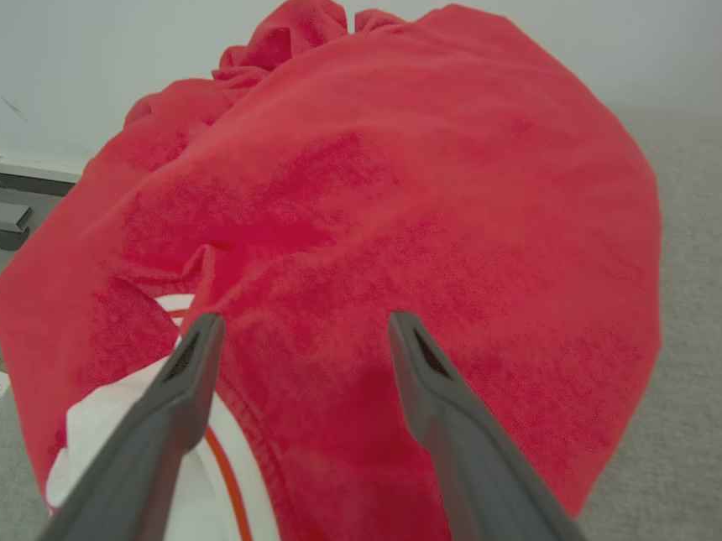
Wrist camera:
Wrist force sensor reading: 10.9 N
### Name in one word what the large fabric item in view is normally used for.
Wearing

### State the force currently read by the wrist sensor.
10.9 N

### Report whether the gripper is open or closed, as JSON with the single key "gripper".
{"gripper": "open"}

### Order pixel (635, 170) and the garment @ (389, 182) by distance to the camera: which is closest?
garment @ (389, 182)

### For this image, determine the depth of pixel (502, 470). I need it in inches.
2.6

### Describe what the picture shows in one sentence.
A crumpled red garment with white and orange-striped parts lies on a grey surface in front of a pale wall, with two grey gripper fingers reaching in from the bottom.

